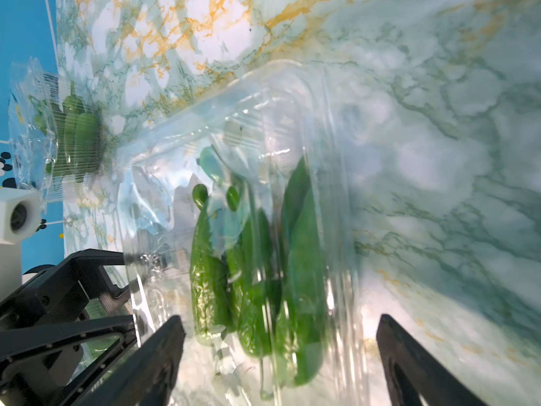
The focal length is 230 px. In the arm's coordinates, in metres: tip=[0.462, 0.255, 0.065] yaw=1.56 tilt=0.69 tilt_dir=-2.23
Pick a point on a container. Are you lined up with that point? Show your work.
Container: at (55, 117)
Going straight down, the gripper lands at: (319, 285)
Gap right in the image ≈ -0.357 m
Gap up in the image ≈ 0.136 m
Image right, in the arm's axes = (cos(yaw), sin(yaw)) = (cos(1.56), sin(1.56)) = (0.011, 1.000)
Image up, in the arm's axes = (-sin(yaw), cos(yaw)) = (-1.000, 0.011)
Move = gap right * image right + gap up * image up = -0.357 * (0.011, 1.000) + 0.136 * (-1.000, 0.011) = (-0.140, -0.356) m
Target = tip + move = (0.462, 0.255) + (-0.140, -0.356) = (0.322, -0.101) m
Length of the move = sqrt((-0.140)^2 + (-0.356)^2) = 0.383 m
Lined up (within 0.02 m)? 0.383 >= 0.02, so no
